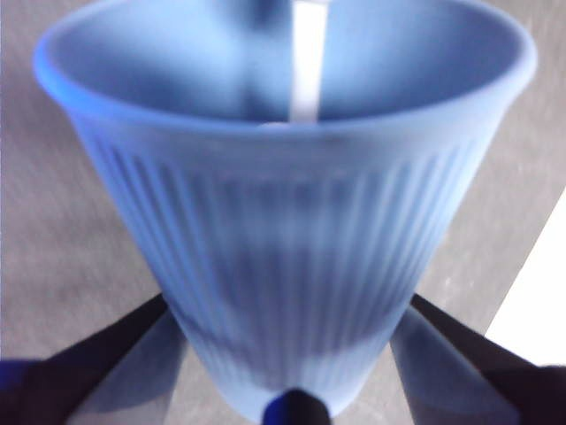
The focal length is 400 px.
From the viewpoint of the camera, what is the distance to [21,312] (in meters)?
0.163

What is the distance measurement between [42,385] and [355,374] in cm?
4.6

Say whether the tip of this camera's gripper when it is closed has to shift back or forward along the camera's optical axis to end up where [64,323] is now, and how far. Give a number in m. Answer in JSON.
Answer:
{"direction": "forward", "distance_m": 0.044}

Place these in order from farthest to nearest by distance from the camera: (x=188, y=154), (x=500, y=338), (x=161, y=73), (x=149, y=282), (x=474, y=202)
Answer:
1. (x=500, y=338)
2. (x=474, y=202)
3. (x=149, y=282)
4. (x=161, y=73)
5. (x=188, y=154)

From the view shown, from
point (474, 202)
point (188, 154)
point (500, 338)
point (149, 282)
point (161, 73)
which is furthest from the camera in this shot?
point (500, 338)

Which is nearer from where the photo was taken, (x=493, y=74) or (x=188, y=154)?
(x=188, y=154)

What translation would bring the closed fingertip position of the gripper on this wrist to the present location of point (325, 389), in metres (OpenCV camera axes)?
(0.008, 0.013, -0.046)

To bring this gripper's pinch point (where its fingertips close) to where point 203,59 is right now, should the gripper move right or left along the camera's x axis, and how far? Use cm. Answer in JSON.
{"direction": "left", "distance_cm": 2.1}

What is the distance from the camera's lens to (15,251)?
5.97 inches

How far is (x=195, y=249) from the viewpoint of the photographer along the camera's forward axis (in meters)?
0.066

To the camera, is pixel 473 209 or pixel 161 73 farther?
pixel 473 209

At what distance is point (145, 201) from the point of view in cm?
6.3

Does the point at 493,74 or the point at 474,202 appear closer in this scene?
the point at 493,74

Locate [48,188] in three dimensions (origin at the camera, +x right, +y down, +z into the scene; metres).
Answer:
(-0.090, -0.009, 0.149)

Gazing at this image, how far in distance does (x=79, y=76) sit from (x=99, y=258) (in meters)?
0.122

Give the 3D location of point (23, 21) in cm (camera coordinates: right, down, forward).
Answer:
(-8.3, -5.9, 12.3)

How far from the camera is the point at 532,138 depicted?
442mm

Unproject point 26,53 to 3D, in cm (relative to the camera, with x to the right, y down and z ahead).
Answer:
(-8.4, -5.0, 12.8)

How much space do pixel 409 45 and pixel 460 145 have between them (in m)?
0.042

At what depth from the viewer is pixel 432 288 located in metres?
0.450

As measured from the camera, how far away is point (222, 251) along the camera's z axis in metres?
0.065

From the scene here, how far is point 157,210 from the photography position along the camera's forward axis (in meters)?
0.063

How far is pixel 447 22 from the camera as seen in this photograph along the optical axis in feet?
0.276

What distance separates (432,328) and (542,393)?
0.115 ft

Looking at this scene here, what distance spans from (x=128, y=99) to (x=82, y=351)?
0.052 m

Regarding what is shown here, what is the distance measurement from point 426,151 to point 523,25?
340 mm

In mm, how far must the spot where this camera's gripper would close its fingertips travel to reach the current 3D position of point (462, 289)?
452
